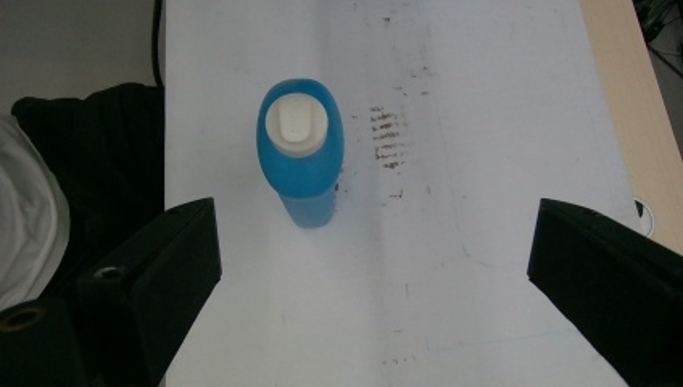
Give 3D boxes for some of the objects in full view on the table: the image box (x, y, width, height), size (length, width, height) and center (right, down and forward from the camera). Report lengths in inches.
blue bottle: [256, 79, 87, 150], [3.1, 1.9, 7.7], [-1.1, -0.8, 10.7] in

